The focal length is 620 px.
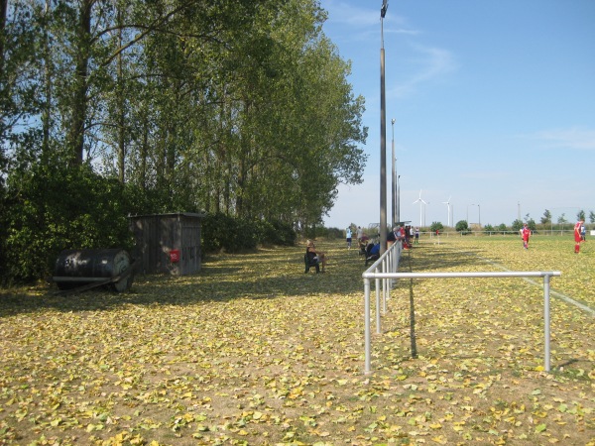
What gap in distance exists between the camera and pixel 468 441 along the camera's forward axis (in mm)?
4973

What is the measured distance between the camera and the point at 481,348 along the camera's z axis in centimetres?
831

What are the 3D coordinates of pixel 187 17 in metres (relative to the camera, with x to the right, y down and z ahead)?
(-3.91, -7.34, 22.14)

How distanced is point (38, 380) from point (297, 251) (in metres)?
38.0

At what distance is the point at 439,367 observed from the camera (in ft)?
24.0

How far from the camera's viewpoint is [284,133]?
115 feet

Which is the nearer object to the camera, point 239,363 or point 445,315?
point 239,363

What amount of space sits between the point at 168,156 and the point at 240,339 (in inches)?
742

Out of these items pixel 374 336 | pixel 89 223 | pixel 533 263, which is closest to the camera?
pixel 374 336

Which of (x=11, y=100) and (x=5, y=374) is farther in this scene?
(x=11, y=100)

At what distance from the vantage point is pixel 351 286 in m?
17.7

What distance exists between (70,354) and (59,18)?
11.9 meters

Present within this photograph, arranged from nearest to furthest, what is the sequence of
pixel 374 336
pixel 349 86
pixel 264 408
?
1. pixel 264 408
2. pixel 374 336
3. pixel 349 86

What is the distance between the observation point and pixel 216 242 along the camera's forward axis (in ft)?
121

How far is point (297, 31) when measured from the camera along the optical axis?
43219mm

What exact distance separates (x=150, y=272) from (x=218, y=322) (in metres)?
12.6

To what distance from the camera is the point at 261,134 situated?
3338 cm

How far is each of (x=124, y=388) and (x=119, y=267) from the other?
32.6 feet

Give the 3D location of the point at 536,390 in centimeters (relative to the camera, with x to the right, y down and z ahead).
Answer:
(240, 167, 621)

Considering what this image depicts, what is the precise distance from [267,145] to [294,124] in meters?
2.57

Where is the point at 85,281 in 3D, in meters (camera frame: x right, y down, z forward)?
(-5.52, 1.54, 16.17)

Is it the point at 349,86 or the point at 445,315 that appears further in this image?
the point at 349,86

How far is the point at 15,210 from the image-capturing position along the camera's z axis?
1738 cm
